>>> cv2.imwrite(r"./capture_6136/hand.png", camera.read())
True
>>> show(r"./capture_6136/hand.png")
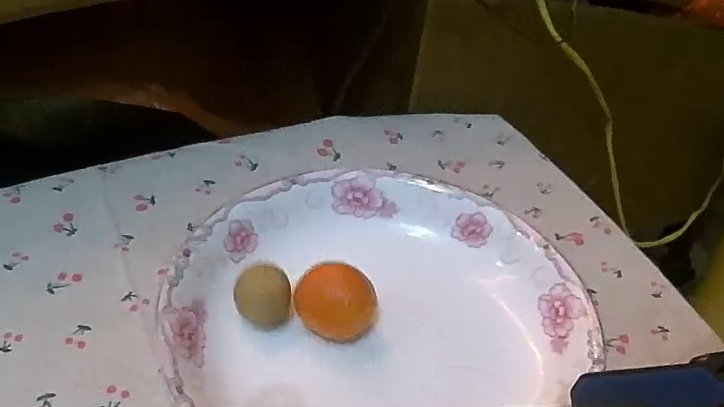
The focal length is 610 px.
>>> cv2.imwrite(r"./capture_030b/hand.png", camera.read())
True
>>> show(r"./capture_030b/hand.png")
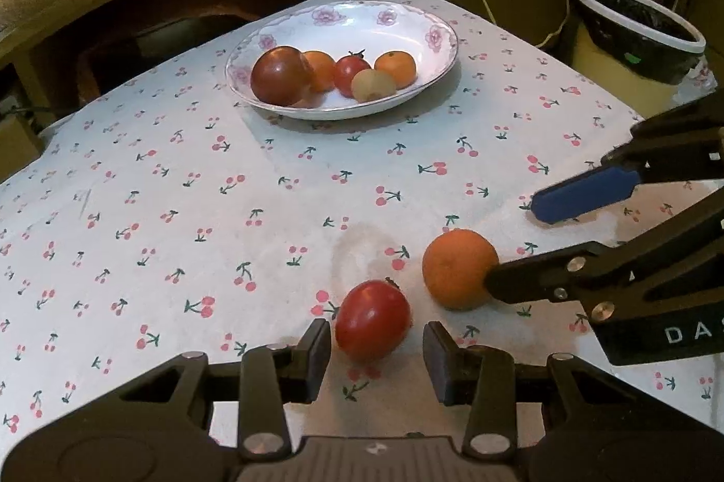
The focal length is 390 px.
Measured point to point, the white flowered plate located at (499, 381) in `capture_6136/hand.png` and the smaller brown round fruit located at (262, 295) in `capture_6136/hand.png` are 104 mm apart.
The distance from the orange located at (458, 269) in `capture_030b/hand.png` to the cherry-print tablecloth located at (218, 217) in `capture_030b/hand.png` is 142 mm.
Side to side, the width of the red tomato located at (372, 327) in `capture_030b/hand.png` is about 33 mm.
